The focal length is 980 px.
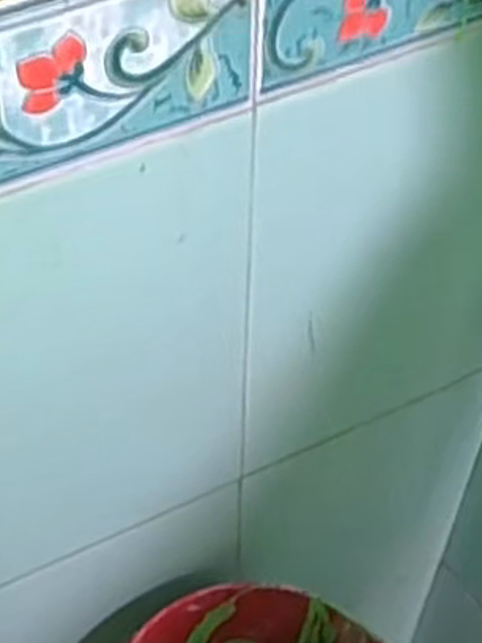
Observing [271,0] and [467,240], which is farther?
[467,240]

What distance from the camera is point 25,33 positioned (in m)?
0.338

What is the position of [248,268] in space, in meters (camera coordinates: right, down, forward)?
(0.003, -0.024, 0.471)

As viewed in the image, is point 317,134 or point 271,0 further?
point 317,134

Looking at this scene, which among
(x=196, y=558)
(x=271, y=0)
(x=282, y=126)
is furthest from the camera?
(x=196, y=558)

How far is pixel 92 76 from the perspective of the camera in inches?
14.17

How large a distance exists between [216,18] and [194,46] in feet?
0.040

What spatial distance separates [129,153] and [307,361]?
192 millimetres

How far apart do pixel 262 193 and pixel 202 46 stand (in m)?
0.083

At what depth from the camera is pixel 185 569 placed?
0.635 metres

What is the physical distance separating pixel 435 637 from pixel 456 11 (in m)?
0.621

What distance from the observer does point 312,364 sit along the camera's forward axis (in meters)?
0.550

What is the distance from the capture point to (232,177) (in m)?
0.429

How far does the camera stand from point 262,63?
0.397 metres

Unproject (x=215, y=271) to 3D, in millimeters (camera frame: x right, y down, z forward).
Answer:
(-12, -22, 459)

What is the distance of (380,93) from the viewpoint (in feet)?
1.456

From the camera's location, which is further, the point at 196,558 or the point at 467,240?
the point at 196,558

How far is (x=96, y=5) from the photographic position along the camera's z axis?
345 mm

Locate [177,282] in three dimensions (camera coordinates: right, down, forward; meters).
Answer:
(-0.029, -0.017, 0.451)

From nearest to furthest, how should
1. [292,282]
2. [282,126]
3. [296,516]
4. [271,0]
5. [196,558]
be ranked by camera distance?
[271,0]
[282,126]
[292,282]
[196,558]
[296,516]

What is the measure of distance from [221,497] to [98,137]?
0.925 feet

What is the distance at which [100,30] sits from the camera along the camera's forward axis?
351mm

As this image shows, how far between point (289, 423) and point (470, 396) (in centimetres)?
16.6
